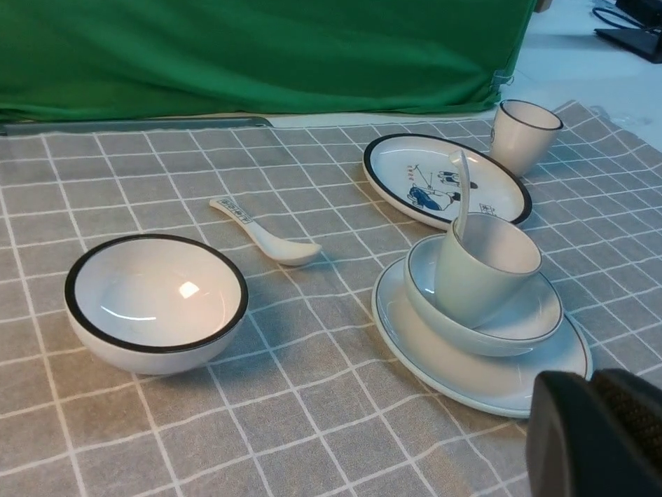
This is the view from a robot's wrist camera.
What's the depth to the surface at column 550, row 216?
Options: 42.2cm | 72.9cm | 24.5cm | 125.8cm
72.9cm
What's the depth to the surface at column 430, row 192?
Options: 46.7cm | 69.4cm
69.4cm
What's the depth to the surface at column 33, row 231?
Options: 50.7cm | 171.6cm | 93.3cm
50.7cm
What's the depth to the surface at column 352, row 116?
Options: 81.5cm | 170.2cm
81.5cm
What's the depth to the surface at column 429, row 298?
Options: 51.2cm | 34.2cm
51.2cm
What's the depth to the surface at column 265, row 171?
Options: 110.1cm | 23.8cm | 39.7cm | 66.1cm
66.1cm
